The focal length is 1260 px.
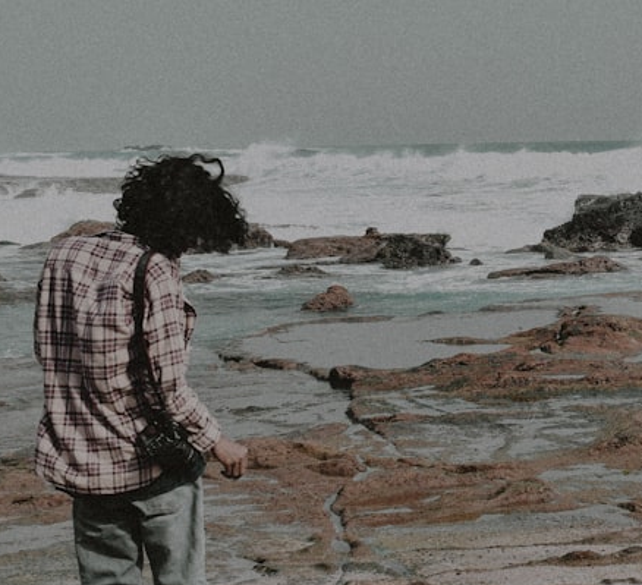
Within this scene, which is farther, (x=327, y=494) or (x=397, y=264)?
(x=397, y=264)

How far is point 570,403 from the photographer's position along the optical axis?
424 inches

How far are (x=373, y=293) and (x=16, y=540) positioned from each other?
14.1 meters

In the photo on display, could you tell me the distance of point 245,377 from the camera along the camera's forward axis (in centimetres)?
1295

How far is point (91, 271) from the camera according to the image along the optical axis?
3400 mm

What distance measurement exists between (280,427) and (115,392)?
7113 millimetres

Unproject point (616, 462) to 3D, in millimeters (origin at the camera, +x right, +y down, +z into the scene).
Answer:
(2044, 1183, 8635)

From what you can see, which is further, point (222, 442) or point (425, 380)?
point (425, 380)

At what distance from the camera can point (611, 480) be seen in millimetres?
8173

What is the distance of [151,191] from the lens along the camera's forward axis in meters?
3.44

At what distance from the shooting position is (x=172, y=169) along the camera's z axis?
3434mm

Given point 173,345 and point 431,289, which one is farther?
point 431,289

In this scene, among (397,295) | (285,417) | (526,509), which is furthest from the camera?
(397,295)

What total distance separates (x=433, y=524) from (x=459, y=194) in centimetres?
4006

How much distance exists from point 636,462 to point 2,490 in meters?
4.21

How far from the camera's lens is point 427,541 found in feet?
23.0

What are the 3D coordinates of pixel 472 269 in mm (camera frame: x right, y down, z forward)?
(3104, -477, 25732)

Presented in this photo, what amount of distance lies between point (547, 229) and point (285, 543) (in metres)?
27.4

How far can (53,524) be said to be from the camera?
25.1 ft

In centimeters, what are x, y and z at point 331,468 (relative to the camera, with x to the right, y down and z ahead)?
(8, 121, 876)

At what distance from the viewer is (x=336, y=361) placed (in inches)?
546

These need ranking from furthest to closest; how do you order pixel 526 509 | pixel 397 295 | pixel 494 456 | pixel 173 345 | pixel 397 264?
pixel 397 264, pixel 397 295, pixel 494 456, pixel 526 509, pixel 173 345

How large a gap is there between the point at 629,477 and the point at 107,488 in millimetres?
5491
